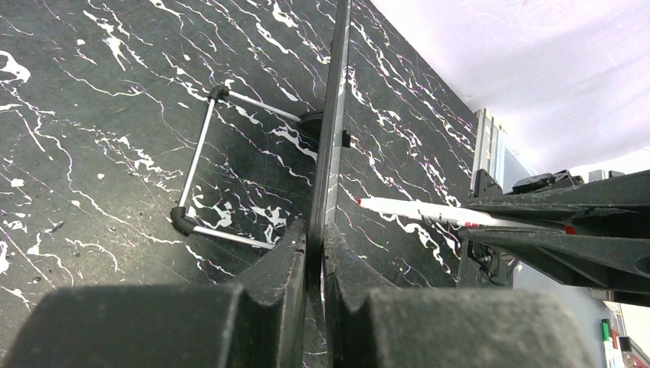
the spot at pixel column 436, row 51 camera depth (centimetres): 66.6
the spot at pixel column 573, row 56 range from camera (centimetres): 58.9
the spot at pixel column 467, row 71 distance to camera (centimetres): 67.4
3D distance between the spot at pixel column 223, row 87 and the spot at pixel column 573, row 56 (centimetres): 62.3
